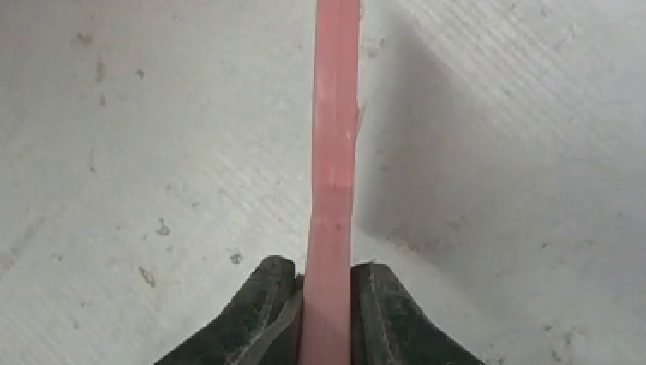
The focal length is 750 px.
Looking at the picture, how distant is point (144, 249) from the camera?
13.48 inches

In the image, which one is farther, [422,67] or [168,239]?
[168,239]

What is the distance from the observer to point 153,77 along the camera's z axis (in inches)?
13.30

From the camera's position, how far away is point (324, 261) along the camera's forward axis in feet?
0.42

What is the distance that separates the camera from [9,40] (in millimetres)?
358

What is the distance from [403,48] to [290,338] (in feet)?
0.71

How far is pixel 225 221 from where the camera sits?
0.33 meters

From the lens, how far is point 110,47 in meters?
0.34

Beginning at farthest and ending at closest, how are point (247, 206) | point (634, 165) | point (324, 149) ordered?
point (247, 206) > point (634, 165) > point (324, 149)

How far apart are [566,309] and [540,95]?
0.09m

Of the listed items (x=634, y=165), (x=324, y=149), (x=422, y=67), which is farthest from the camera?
(x=422, y=67)

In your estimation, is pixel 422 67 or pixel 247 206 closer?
pixel 422 67

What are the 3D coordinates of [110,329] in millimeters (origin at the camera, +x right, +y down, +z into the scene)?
(-99, 69, 349)

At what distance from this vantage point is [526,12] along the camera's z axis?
0.958 ft

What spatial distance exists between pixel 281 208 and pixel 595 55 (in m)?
0.14

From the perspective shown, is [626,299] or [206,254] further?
[206,254]

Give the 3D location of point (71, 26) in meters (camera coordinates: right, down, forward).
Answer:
(-0.117, -0.073, 0.348)

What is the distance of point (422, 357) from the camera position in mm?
92

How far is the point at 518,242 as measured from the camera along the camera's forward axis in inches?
11.68

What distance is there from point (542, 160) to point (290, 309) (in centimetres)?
20.6

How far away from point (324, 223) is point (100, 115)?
9.23 inches

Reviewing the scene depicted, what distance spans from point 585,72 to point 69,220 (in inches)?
9.40

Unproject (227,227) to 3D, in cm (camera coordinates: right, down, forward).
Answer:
(-4.2, 2.0, 33.1)
